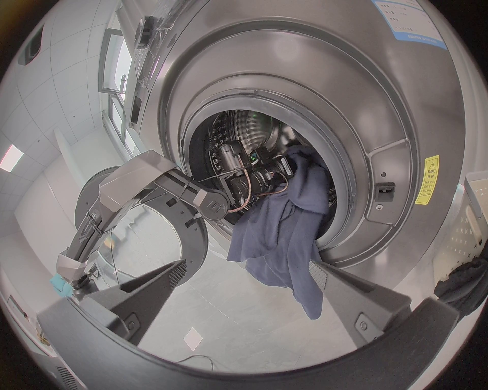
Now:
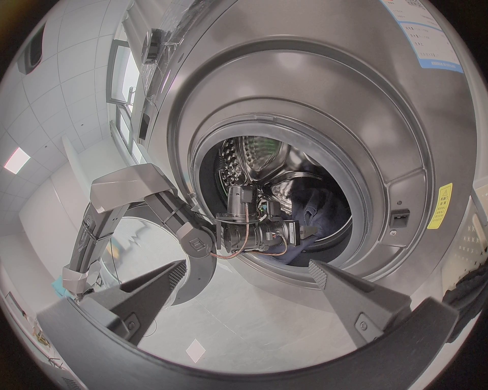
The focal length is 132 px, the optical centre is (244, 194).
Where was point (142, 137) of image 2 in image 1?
[134, 121]
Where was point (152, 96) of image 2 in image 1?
[144, 79]
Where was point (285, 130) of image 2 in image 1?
[268, 103]
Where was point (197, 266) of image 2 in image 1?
[189, 248]
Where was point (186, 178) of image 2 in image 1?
[176, 156]
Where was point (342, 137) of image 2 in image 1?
[323, 108]
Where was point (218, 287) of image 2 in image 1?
[211, 272]
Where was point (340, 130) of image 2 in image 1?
[321, 101]
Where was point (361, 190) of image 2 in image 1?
[344, 161]
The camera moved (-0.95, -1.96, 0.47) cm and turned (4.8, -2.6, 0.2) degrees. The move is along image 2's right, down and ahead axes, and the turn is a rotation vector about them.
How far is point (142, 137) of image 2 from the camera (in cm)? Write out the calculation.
Same point in image 1: (134, 121)
Lens distortion: too large to triangulate
Depth by eye ≈ 28.3 cm
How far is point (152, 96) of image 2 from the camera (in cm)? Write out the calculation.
Same point in image 1: (144, 79)
Lens distortion: too large to triangulate
Depth by eye ≈ 16.4 cm
